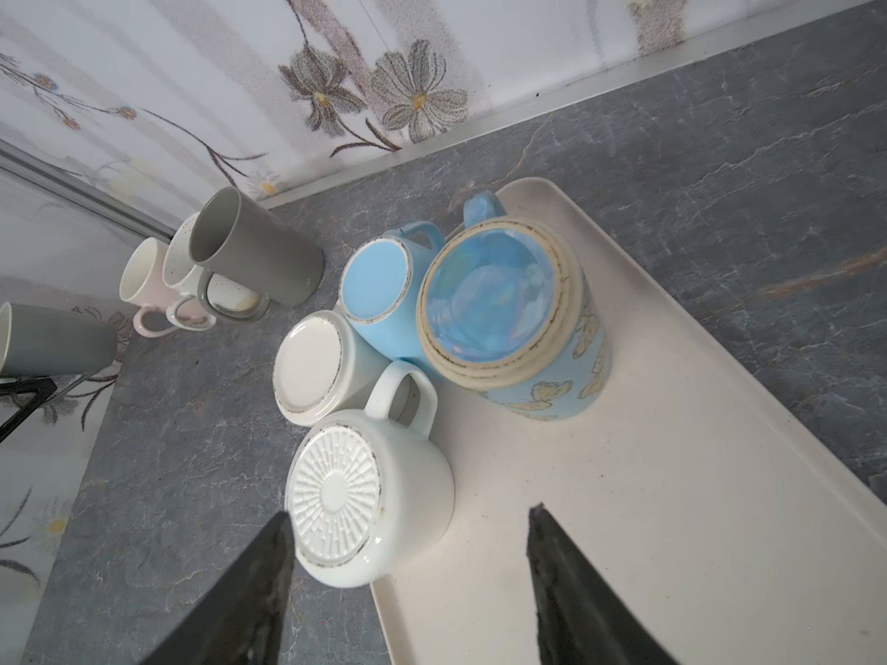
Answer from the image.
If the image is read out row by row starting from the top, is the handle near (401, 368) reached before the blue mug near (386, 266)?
No.
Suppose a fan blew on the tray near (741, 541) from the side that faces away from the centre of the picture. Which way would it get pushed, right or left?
Left.
